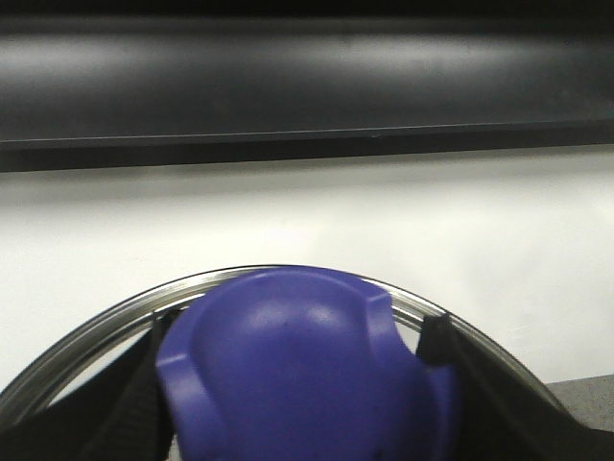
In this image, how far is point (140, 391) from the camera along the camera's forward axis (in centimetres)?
8.1

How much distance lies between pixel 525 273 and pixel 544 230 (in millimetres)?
50

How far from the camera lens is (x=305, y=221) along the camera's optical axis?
1.430 feet

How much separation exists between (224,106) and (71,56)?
0.338ft

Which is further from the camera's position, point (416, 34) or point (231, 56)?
point (416, 34)

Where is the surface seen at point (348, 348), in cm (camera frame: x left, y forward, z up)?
(-0.9, 10.5, -3.0)

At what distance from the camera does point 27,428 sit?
6.6 centimetres

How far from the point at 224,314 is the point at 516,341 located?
0.51 m

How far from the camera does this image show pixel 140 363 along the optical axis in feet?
0.29

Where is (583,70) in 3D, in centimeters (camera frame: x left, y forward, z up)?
(-22.6, 39.2, 11.5)

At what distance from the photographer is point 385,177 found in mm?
436

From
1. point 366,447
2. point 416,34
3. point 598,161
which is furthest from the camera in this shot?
point 598,161

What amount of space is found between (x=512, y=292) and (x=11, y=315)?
484 mm

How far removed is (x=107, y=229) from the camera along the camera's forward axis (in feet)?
1.32

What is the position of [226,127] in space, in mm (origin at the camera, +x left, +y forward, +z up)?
(56, 330, 59)

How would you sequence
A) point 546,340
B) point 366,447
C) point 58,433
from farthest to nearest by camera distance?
point 546,340
point 366,447
point 58,433

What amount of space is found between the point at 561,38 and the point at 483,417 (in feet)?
1.31

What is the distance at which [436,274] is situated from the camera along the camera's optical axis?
48.2 cm

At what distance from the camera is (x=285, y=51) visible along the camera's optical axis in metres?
0.34

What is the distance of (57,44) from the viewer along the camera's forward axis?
1.033ft

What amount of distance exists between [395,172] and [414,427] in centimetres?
35.7

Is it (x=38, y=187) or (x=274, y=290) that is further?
(x=38, y=187)

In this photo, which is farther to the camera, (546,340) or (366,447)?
(546,340)
